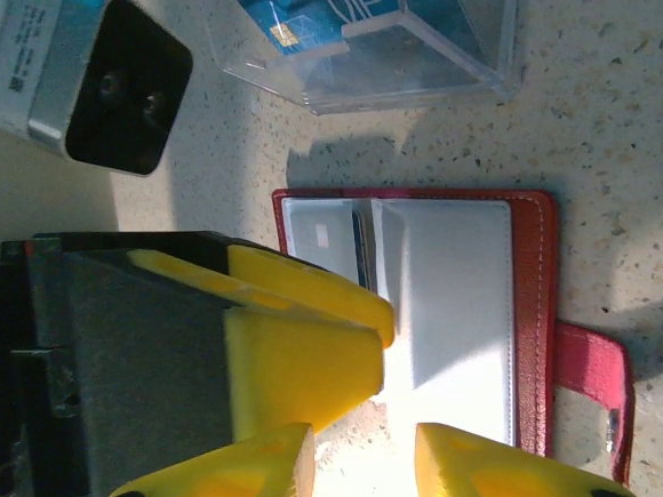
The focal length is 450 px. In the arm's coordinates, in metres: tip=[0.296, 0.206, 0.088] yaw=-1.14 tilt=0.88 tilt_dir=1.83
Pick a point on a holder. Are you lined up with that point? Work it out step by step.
Holder: pixel (542, 297)
Spot straight below the gripper: (546, 339)
Gap right in the picture ~ -0.003 m
Gap up in the picture ~ 0.013 m
Picture right, in the arm's axes = (cos(yaw), sin(yaw)) = (cos(-1.14), sin(-1.14)) = (0.418, -0.909)
Picture up, in the arm's axes = (-sin(yaw), cos(yaw)) = (0.909, 0.418)
Move = gap right * picture right + gap up * picture up = -0.003 * (0.418, -0.909) + 0.013 * (0.909, 0.418) = (0.011, 0.008) m
New position = tip + move = (0.296, 0.206) + (0.011, 0.008) = (0.307, 0.214) m
Length of the move = sqrt(0.011**2 + 0.008**2) = 0.014 m
Lined up (within 0.02 m)? 0.014 < 0.02, so yes
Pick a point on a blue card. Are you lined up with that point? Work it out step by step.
Blue card: pixel (304, 26)
Spot straight below the gripper: (546, 339)
Gap right in the picture ~ -0.090 m
Gap up in the picture ~ 0.097 m
Picture right, in the arm's axes = (cos(yaw), sin(yaw)) = (cos(-1.14), sin(-1.14)) = (0.418, -0.909)
Picture up, in the arm's axes = (-sin(yaw), cos(yaw)) = (0.909, 0.418)
Move = gap right * picture right + gap up * picture up = -0.090 * (0.418, -0.909) + 0.097 * (0.909, 0.418) = (0.051, 0.122) m
New position = tip + move = (0.296, 0.206) + (0.051, 0.122) = (0.347, 0.328) m
Length of the move = sqrt(0.051**2 + 0.122**2) = 0.132 m
Lined up (within 0.02 m)? 0.132 >= 0.02, so no
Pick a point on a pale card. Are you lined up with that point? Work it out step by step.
Pale card: pixel (321, 235)
Spot straight below the gripper: (546, 339)
Gap right in the picture ~ -0.110 m
Gap up in the picture ~ 0.015 m
Picture right, in the arm's axes = (cos(yaw), sin(yaw)) = (cos(-1.14), sin(-1.14)) = (0.418, -0.909)
Picture up, in the arm's axes = (-sin(yaw), cos(yaw)) = (0.909, 0.418)
Move = gap right * picture right + gap up * picture up = -0.110 * (0.418, -0.909) + 0.015 * (0.909, 0.418) = (-0.032, 0.106) m
New position = tip + move = (0.296, 0.206) + (-0.032, 0.106) = (0.264, 0.312) m
Length of the move = sqrt((-0.032)**2 + 0.106**2) = 0.111 m
Lined up (within 0.02 m)? 0.111 >= 0.02, so no
